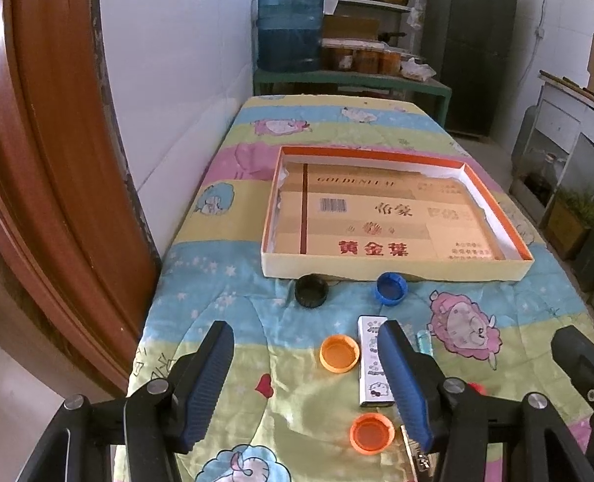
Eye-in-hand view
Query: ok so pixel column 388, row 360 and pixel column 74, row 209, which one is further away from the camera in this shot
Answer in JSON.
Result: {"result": "pixel column 74, row 209"}
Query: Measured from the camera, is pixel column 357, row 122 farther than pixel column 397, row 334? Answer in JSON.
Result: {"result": true}
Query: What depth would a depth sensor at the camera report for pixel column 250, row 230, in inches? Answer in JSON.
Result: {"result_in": 13.5}
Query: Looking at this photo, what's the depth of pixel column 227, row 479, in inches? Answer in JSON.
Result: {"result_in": 6.0}
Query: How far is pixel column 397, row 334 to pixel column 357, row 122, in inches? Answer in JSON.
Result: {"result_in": 24.0}
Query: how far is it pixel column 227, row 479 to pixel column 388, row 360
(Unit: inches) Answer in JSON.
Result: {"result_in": 5.9}
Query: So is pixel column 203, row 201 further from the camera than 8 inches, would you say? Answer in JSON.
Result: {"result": true}
